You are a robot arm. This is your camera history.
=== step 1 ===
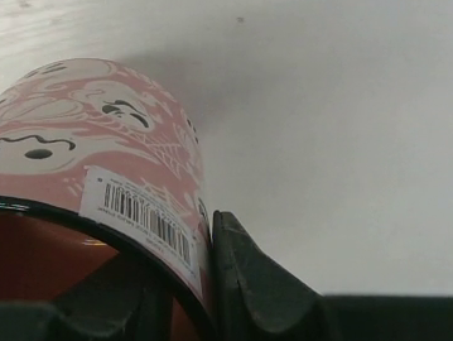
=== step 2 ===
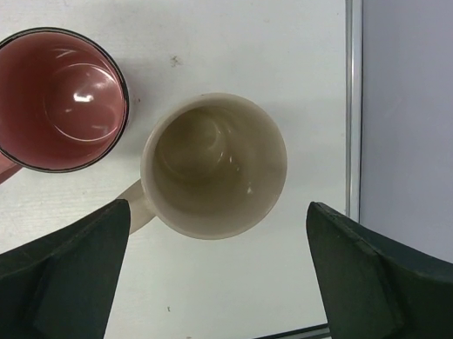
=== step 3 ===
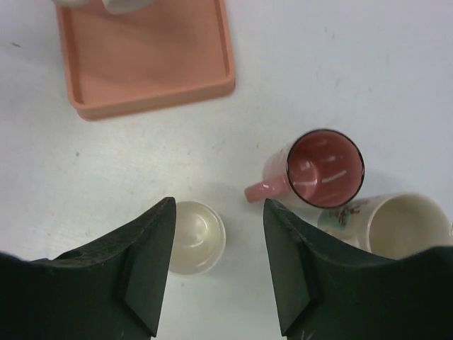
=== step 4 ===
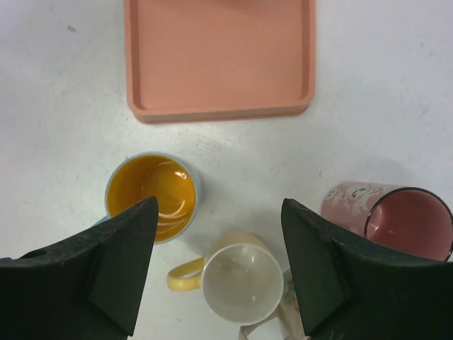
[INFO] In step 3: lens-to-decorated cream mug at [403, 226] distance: 33 cm.
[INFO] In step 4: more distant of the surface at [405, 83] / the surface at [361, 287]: The surface at [405, 83].
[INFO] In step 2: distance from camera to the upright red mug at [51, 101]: 30 cm.
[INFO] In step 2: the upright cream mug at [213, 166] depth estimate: 34 cm.
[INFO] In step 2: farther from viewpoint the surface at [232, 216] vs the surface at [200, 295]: The surface at [200, 295].
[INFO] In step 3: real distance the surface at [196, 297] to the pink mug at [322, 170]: 25 cm.
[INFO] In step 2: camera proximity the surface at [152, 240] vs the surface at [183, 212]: The surface at [183, 212].
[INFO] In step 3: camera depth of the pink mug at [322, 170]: 39 cm.
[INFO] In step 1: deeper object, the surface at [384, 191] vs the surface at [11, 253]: The surface at [384, 191].
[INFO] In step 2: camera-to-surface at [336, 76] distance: 37 cm.
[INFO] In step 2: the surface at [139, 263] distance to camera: 36 cm.
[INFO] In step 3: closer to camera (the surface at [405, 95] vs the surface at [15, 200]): The surface at [15, 200].
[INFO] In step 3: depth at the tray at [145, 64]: 40 cm.
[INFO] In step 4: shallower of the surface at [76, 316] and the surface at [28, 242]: The surface at [76, 316].
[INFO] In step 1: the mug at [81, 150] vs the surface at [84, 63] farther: The surface at [84, 63].
